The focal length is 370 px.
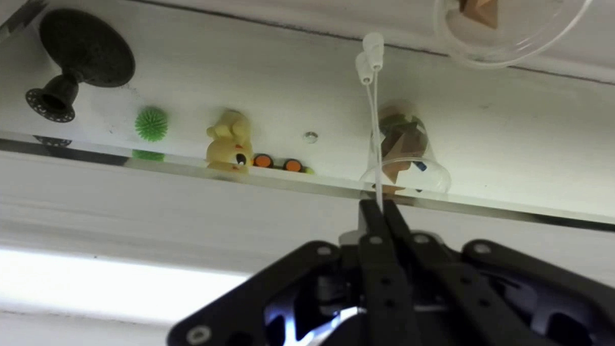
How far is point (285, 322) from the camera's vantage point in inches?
4.03

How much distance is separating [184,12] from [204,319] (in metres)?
0.342

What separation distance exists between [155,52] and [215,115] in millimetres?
100

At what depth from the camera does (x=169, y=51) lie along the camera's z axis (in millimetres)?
396

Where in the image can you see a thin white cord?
[375, 112]

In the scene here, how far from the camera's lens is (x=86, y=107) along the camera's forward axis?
47.3cm

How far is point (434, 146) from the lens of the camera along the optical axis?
1.575 ft

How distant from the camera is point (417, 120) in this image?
405mm

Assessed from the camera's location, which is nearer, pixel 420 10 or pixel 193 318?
pixel 193 318

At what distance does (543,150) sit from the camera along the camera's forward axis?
0.470 metres

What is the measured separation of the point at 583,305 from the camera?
0.310 feet

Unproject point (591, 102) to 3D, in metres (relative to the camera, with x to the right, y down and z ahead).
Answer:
(0.313, -0.078, 0.405)

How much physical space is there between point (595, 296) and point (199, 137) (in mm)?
468

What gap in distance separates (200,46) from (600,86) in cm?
42.1

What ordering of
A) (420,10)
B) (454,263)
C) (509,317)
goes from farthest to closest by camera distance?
(420,10), (454,263), (509,317)

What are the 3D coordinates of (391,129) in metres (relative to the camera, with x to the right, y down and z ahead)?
(0.093, -0.048, 0.412)

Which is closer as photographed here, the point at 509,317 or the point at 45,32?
the point at 509,317

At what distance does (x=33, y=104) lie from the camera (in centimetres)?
35.4
